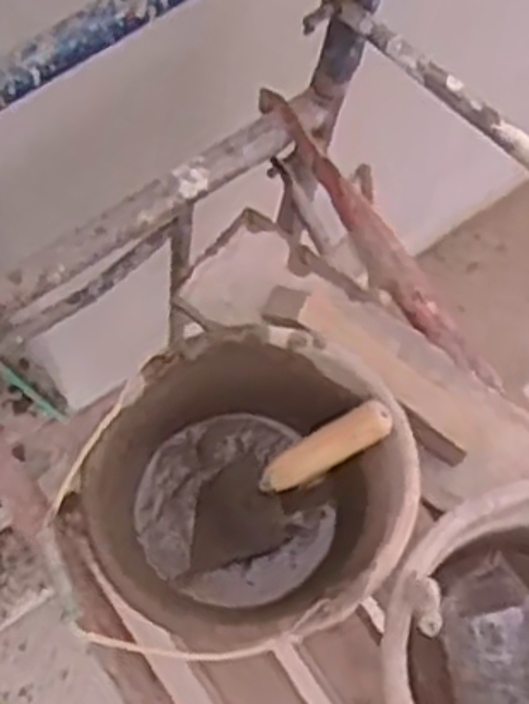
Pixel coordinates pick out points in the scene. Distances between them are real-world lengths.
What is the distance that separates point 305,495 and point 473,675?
8.81 inches

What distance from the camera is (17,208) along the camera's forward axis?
153.6 centimetres

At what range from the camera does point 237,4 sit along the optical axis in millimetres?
1165

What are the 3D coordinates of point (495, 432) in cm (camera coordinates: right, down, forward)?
(22.8, 8.1, 112.0)

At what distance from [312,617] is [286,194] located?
662mm

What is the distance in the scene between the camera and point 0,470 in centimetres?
112.4

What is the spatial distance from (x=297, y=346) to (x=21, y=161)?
577mm

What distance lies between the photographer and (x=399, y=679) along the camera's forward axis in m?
0.90

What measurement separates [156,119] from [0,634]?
1827 mm

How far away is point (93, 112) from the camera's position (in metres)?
1.33

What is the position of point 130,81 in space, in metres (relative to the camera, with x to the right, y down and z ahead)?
(-0.153, -0.307, 1.285)

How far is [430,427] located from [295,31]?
0.43m

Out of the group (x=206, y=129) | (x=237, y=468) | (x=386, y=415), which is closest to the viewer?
(x=386, y=415)

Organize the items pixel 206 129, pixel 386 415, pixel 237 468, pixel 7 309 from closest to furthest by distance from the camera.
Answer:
pixel 386 415, pixel 237 468, pixel 7 309, pixel 206 129

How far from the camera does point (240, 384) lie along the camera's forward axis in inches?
40.19

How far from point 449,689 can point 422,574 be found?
0.551 feet

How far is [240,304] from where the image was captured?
117.6cm

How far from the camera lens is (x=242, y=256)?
118.3 cm

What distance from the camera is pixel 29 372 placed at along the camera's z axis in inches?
91.52

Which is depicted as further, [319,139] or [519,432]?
[319,139]

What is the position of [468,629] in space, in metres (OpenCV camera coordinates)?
(0.185, 0.253, 1.016)

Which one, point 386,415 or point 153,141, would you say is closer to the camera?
point 386,415

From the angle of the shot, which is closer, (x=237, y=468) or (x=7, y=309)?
(x=237, y=468)
